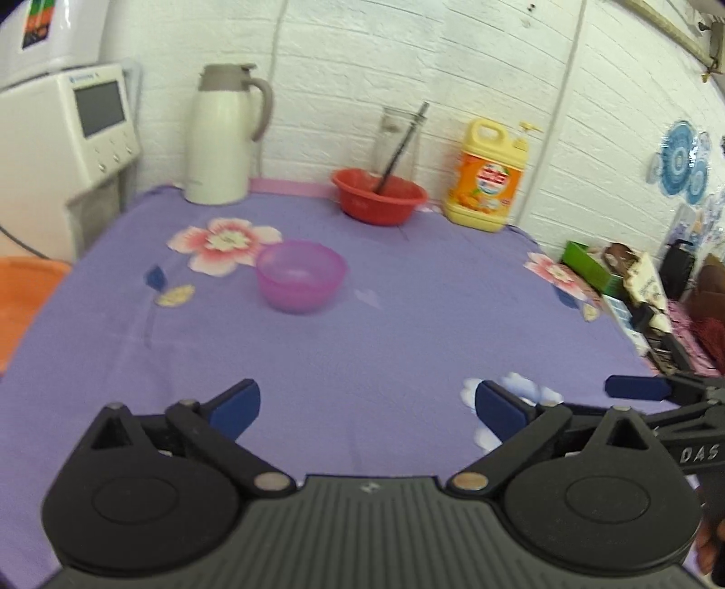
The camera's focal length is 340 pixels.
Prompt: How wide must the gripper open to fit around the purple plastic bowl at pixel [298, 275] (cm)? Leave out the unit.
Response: 9

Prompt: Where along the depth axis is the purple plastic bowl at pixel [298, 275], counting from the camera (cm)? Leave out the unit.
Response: 40

